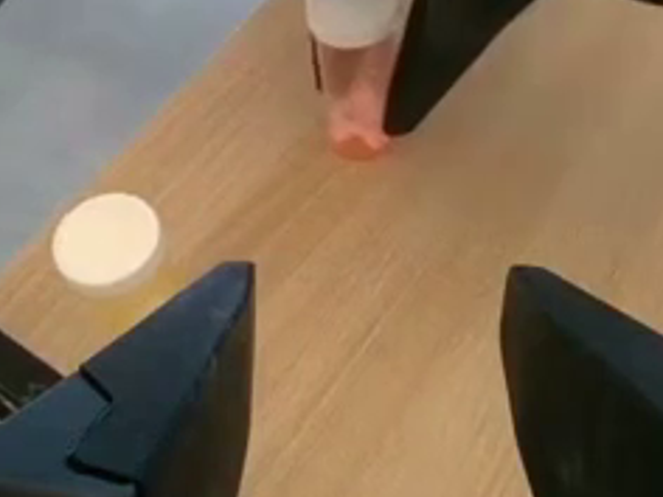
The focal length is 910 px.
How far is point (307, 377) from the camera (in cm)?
26.2
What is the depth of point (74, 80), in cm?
181.8
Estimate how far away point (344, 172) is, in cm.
30.7
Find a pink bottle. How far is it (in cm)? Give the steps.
Pixel: (352, 1)
Edge pixels: (318, 64), (391, 64)
Size in pixels = 391 - 318 = 73 px
Physical size ≈ 2.3 cm
Distance from the camera = focal length * physical size / size in pixels = 910 * 2.3 / 73 = 28.7 cm
